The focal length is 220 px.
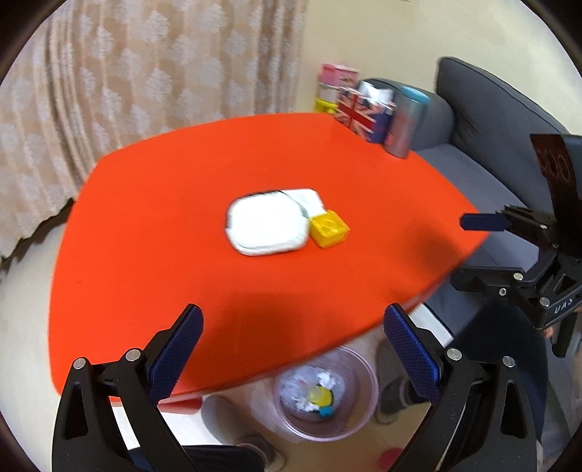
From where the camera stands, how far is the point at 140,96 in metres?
0.691

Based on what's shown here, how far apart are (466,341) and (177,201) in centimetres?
51.5

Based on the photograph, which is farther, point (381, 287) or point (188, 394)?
point (381, 287)

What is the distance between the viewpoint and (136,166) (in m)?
0.324

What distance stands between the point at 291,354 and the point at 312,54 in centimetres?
160.9

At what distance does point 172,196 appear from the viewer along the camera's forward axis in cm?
27.7

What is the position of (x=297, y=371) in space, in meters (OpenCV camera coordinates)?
(0.008, 0.334, 0.528)

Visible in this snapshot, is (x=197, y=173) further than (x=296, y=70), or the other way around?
(x=296, y=70)

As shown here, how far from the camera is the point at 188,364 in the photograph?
15.2cm

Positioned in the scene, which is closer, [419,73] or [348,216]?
[348,216]

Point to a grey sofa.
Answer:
[480,120]

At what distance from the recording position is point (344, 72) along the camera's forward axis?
3.630 feet

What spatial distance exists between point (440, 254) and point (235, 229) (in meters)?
0.263

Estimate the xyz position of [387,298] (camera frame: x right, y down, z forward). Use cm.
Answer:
(9.7, 5.4, 21.2)

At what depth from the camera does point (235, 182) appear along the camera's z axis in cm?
30.6

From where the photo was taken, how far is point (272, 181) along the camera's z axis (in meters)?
0.313

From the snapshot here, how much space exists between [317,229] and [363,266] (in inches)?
2.52

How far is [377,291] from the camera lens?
0.216 meters
